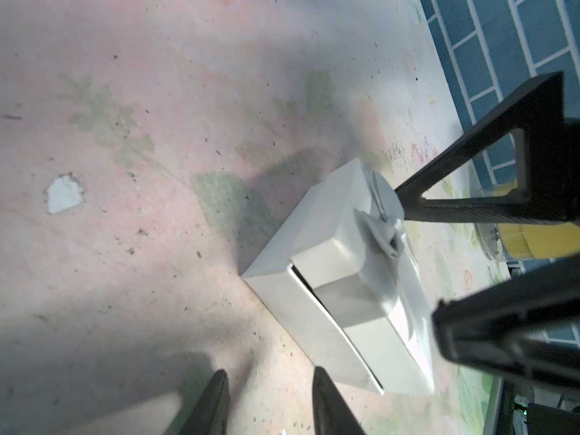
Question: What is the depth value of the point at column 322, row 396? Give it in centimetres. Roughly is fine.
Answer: 7

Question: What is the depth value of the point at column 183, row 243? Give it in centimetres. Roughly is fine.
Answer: 9

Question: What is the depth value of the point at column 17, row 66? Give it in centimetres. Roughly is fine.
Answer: 7

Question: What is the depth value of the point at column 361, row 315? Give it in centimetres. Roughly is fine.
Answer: 9

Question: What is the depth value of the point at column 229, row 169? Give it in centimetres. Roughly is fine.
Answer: 11

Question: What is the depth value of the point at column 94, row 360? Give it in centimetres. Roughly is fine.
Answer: 7

